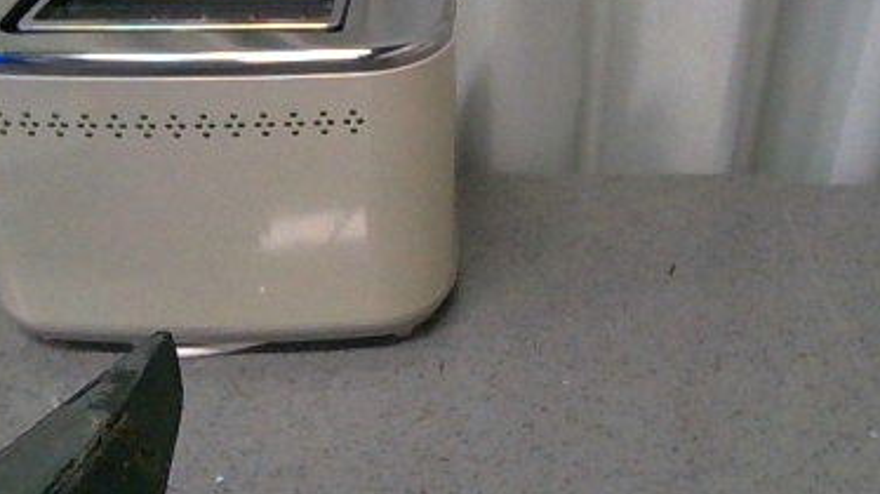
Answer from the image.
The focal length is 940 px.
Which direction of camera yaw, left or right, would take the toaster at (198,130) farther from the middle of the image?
right
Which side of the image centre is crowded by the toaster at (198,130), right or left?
left
